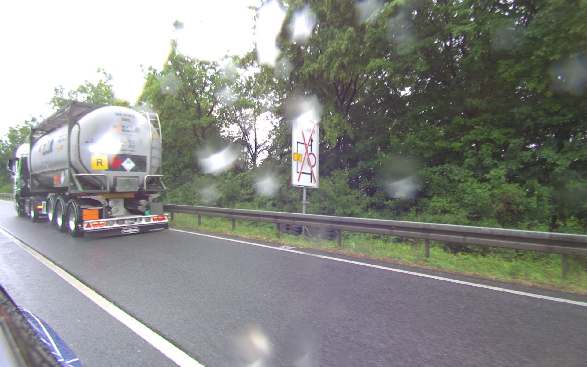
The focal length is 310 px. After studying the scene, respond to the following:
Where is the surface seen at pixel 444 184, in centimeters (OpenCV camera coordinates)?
(472, 7, 925)

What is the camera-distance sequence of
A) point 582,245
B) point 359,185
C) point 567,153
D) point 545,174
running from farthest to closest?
1. point 359,185
2. point 545,174
3. point 567,153
4. point 582,245

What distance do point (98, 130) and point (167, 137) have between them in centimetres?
178

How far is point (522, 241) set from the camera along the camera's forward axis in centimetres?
487

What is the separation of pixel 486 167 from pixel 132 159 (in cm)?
952

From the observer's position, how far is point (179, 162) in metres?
9.46

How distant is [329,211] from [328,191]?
0.61 m

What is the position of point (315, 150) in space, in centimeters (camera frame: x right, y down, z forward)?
(81, -94, 930)

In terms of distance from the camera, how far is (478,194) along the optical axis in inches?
304

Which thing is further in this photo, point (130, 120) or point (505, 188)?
point (130, 120)

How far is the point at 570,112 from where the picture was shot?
7.11 m

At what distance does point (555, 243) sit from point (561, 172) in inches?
135

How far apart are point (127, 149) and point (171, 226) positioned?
2398 mm

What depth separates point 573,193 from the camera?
6.84 m

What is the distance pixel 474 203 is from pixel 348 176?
141 inches

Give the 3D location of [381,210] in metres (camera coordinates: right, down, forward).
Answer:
(3.21, 0.95, 10.60)

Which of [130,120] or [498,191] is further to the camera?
[130,120]

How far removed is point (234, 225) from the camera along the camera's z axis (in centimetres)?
978

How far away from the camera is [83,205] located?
29.1 ft

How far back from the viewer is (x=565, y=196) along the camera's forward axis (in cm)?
685

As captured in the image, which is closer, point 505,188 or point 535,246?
point 535,246

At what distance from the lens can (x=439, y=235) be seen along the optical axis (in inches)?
222

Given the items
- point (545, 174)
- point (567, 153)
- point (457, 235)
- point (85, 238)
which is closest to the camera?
point (457, 235)
